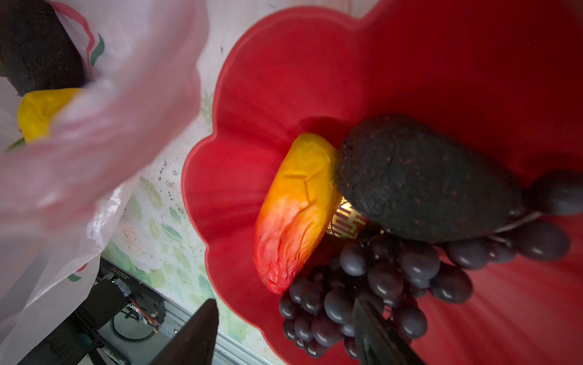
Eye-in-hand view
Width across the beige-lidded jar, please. not visible
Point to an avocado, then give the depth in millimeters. (x=419, y=180), 83 millimeters
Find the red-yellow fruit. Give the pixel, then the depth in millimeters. (x=296, y=215), 127 millimeters
